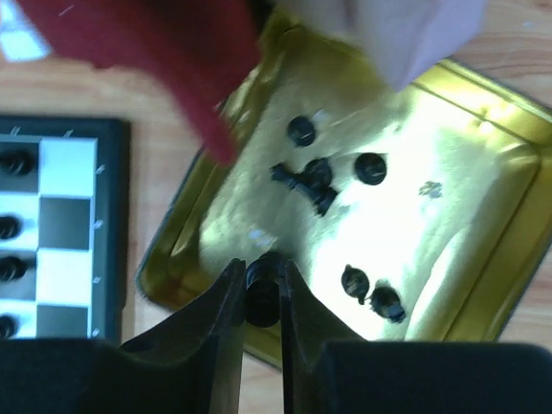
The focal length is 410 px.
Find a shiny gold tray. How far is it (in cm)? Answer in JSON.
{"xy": [446, 231], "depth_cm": 24.2}
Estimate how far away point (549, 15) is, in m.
0.238
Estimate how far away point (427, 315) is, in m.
0.244
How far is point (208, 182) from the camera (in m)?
0.243
